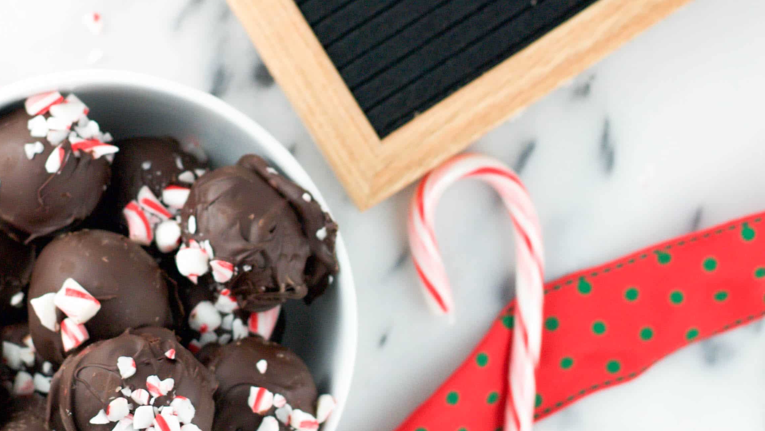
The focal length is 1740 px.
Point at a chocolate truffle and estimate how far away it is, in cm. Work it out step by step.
Position in the image: (133, 406)
Edge pixels: (47, 406), (213, 408)
Size in pixels = √((213 - 47)² + (408 - 406)²) = 166 px
True size ≈ 4.4 cm
Depth = focal length × true size / size in pixels = 1740 × 4.4 / 166 = 46.1 cm
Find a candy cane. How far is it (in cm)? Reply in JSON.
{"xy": [521, 323], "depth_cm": 57.9}
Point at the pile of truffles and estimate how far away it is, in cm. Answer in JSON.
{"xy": [105, 325], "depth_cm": 47.3}
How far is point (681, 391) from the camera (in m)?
0.597
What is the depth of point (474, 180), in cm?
59.0
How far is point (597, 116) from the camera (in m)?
0.596
